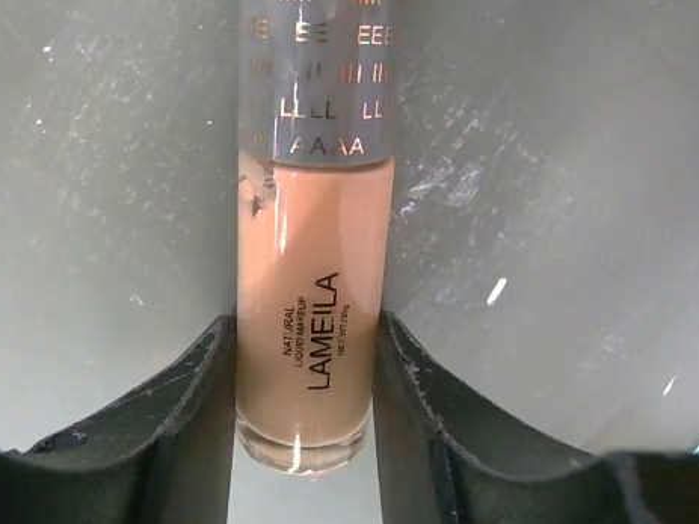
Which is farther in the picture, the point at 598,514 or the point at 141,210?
the point at 141,210

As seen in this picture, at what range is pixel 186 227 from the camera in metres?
0.139

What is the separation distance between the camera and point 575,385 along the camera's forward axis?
0.168 metres

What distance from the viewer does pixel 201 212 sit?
0.454 feet

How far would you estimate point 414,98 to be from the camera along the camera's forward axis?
0.133 meters

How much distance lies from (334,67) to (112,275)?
76 mm

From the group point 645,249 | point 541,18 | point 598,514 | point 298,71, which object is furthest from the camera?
point 645,249

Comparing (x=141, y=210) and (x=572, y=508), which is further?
(x=141, y=210)

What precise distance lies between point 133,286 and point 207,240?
0.073 ft

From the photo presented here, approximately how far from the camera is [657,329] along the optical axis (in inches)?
6.43

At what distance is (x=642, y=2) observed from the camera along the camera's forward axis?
12.9cm

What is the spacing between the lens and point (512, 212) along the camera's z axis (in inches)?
5.74

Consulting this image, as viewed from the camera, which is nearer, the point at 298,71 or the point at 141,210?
the point at 298,71

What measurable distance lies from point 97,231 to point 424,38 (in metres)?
0.087

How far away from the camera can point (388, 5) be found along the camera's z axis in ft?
0.363

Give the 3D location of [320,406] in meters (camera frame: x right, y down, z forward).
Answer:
(-0.006, 0.032, 0.131)

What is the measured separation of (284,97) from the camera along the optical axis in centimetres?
11.0

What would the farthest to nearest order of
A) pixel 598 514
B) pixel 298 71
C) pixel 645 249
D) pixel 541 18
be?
1. pixel 645 249
2. pixel 541 18
3. pixel 298 71
4. pixel 598 514

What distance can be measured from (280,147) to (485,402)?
0.059 meters

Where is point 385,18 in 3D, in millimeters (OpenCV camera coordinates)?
(7, -46, 111)

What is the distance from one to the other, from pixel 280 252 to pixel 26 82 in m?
0.067

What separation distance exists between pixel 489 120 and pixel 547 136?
15 mm

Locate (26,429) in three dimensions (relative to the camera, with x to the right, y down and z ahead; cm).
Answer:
(-8.8, 4.6, 15.8)
